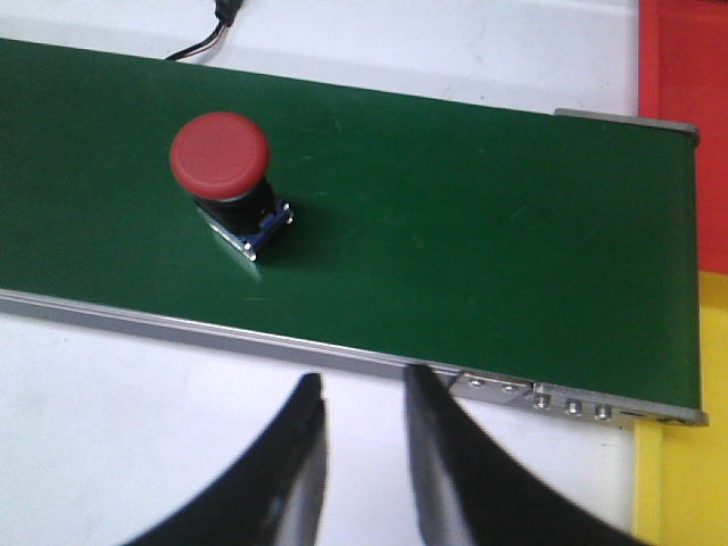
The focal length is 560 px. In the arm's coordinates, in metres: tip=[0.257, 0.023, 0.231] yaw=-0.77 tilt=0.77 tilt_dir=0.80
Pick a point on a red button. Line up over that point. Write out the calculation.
Red button: pixel (218, 154)
Spot straight below the gripper: (378, 472)
Offset right in the picture ≈ -0.054 m
Offset up in the picture ≈ 0.102 m
Picture right, in the arm's axes = (cos(yaw), sin(yaw)) = (cos(-0.77), sin(-0.77)) = (0.718, -0.696)
Picture up, in the arm's axes = (-sin(yaw), cos(yaw)) = (0.696, 0.718)
Move = offset right · picture right + offset up · picture up = -0.054 · (0.718, -0.696) + 0.102 · (0.696, 0.718) = (0.032, 0.111) m
Goal = tip + move = (0.257, 0.023) + (0.032, 0.111) = (0.289, 0.134) m
Length of the move = √(0.032² + 0.111²) = 0.116 m
Lined up already (within 0.02 m)? 0.116 ≥ 0.02, so no
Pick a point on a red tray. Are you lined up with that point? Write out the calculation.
Red tray: pixel (684, 33)
Spot straight below the gripper: (378, 472)
Offset right in the picture ≈ 0.232 m
Offset up in the picture ≈ 0.293 m
Picture right, in the arm's axes = (cos(yaw), sin(yaw)) = (cos(-0.77), sin(-0.77)) = (0.718, -0.696)
Picture up, in the arm's axes = (-sin(yaw), cos(yaw)) = (0.696, 0.718)
Move = offset right · picture right + offset up · picture up = 0.232 · (0.718, -0.696) + 0.293 · (0.696, 0.718) = (0.371, 0.049) m
Goal = tip + move = (0.257, 0.023) + (0.371, 0.049) = (0.628, 0.072) m
Length of the move = √(0.371² + 0.049²) = 0.374 m
Lined up (within 0.02 m)? 0.374 ≥ 0.02, so no
